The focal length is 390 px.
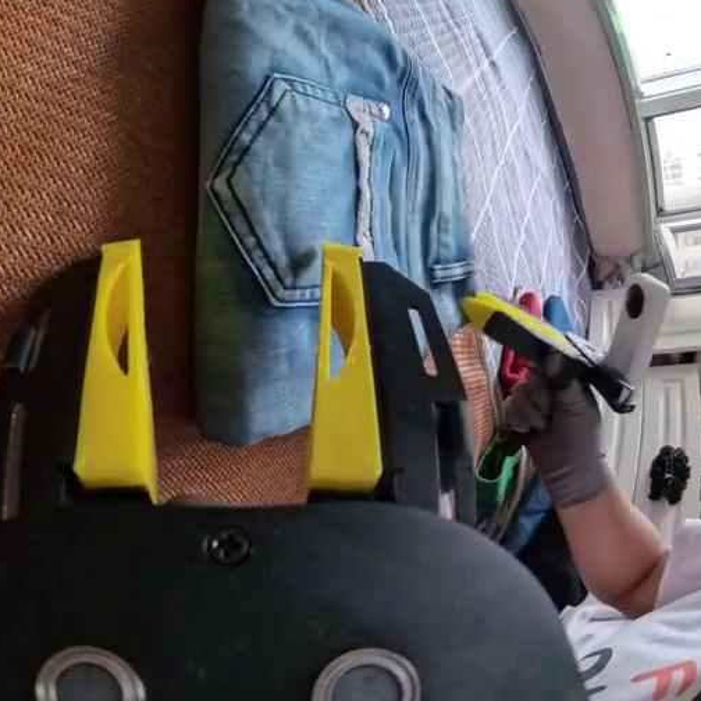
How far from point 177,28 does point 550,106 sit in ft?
10.00

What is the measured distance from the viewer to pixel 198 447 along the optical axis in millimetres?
333

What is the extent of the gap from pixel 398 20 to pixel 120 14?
649 mm

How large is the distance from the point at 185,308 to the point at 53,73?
21.9cm

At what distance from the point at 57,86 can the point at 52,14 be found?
0.222 feet

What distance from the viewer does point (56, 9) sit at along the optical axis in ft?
0.51

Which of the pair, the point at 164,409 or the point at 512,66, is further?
the point at 512,66

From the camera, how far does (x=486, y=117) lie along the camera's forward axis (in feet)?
3.55

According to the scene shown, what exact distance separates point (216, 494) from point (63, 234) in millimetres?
273

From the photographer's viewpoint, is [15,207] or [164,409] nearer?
[15,207]

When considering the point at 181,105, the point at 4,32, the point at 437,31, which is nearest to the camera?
the point at 4,32

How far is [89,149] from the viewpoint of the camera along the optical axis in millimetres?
210

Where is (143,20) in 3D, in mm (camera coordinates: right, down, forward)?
(-164, -280, 217)

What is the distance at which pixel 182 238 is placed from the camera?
0.29 metres

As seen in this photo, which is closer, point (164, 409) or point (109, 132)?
point (109, 132)

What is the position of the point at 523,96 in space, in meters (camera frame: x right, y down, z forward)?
(0.983, -1.197, 1.679)

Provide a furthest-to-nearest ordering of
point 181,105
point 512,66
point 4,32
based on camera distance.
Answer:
point 512,66 → point 181,105 → point 4,32

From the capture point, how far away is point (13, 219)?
0.579 ft

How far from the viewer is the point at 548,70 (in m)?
2.20

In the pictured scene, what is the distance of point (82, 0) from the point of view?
17.0 centimetres

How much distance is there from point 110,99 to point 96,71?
0.088 ft

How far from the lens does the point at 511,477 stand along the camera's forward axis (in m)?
1.18

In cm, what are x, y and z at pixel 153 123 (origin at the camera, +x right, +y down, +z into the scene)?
(-15.3, -18.1, 24.7)
